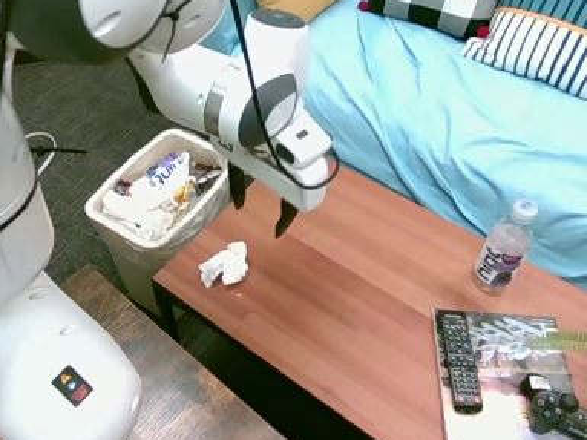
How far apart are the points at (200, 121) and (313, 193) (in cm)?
20.6
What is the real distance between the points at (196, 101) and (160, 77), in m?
0.053
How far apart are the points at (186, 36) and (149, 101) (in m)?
0.238
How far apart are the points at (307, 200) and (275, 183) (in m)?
0.061
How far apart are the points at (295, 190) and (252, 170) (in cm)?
8.5
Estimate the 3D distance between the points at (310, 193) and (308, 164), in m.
0.041
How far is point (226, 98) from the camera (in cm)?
67.6
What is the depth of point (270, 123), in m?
0.700
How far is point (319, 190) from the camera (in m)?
0.826
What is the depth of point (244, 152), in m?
0.875
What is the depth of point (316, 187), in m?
0.817
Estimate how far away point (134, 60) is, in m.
0.651
